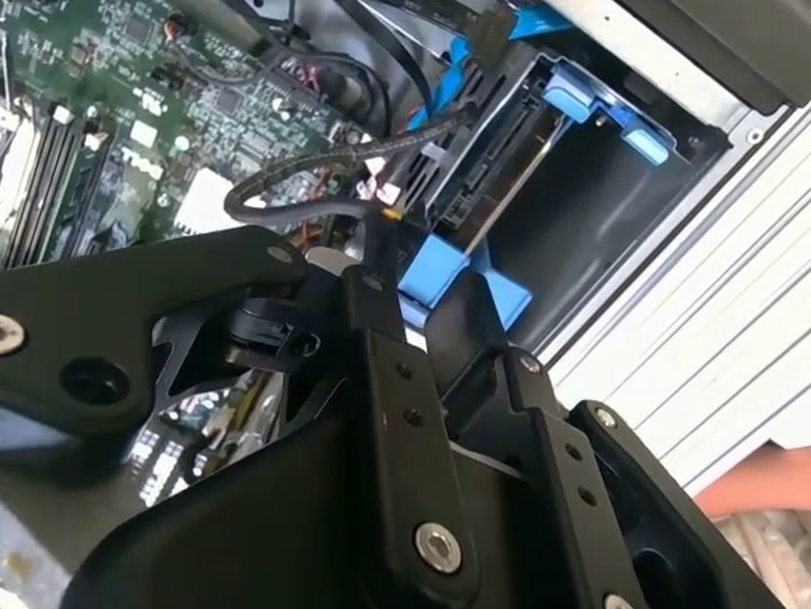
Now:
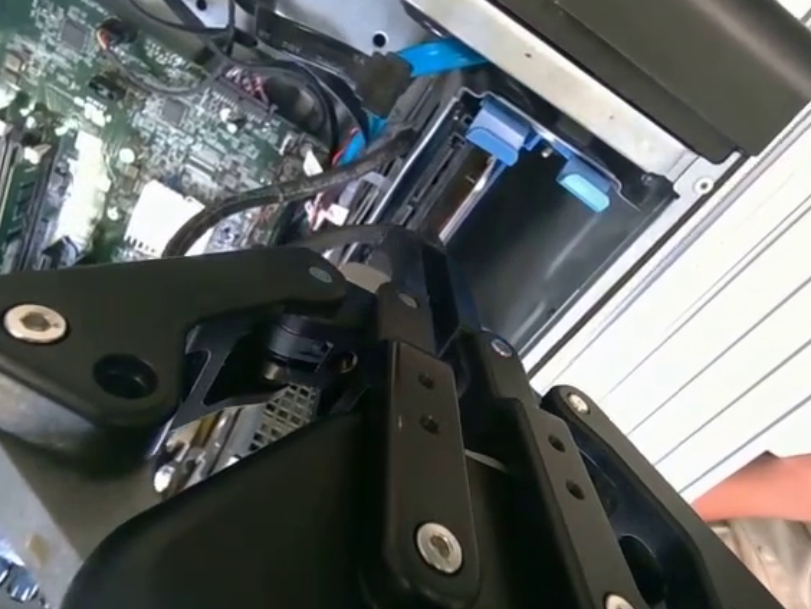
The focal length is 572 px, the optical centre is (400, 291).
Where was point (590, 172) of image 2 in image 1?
[649, 130]
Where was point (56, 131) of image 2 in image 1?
[114, 120]
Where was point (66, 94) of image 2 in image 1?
[126, 85]
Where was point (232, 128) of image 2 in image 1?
[285, 116]
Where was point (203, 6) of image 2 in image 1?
[260, 3]
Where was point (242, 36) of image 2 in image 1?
[297, 30]
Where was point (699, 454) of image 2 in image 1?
[715, 437]
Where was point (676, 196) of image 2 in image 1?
[730, 146]
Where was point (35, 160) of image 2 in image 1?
[95, 147]
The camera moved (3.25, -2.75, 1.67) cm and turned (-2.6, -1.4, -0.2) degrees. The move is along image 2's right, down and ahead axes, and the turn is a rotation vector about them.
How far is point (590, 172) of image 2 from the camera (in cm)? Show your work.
In image 1: (649, 130)
Lens distortion: small
With the camera's turn undone = (649, 130) rotated by (2.6, 1.4, 0.2) degrees = (670, 101)
Shift in x = 670 - 590 = 80 px
Pixels from centre = 670 - 400 = 270 px
Depth = (focal length * move right - pixels from centre * move ahead) / shift = (572 * 3.25 - 270 * 1.67) / 80 = (1859 - 450.9) / 80 = 1408.1 / 80 = 17.6 cm
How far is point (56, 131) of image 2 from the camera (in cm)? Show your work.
In image 1: (114, 120)
Lens distortion: small
With the camera's turn undone = (114, 120) rotated by (2.6, 1.4, 0.2) degrees = (128, 93)
Shift in x = 128 - 56 = 72 px
Pixels from centre = 128 - 400 = -272 px
Depth = (focal length * move right - pixels from centre * move ahead) / shift = (572 * 3.25 - (-272) * 1.67) / 72 = (1859 - (-454.24)) / 72 = 2313.24 / 72 = 32.1 cm
